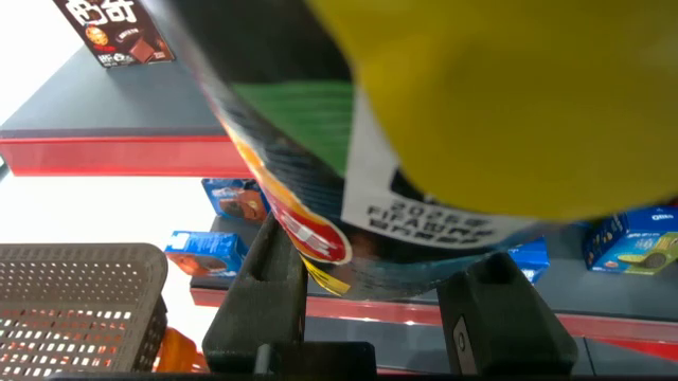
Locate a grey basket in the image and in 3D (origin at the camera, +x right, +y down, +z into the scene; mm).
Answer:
(73,307), at (-263, 111, 352)

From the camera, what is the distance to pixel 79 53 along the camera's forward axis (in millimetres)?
410

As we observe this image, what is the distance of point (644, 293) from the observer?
1.867ft

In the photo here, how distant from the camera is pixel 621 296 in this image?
56.9cm

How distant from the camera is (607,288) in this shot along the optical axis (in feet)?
1.889

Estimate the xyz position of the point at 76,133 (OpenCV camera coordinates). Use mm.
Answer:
(-242, -59, 328)

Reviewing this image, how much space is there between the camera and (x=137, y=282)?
31.9 centimetres

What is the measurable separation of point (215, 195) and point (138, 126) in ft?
1.122

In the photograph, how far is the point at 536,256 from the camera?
1.621 feet

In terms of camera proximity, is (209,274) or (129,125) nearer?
(129,125)

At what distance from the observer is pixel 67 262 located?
0.319 metres

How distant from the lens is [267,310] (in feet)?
0.244

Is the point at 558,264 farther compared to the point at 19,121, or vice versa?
the point at 558,264

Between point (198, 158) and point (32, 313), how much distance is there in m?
0.245

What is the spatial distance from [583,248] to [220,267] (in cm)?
63.7

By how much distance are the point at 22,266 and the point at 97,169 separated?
11.0 cm

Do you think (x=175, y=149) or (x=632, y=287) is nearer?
(x=175, y=149)

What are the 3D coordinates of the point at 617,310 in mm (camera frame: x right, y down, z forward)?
(448, 182, 559)
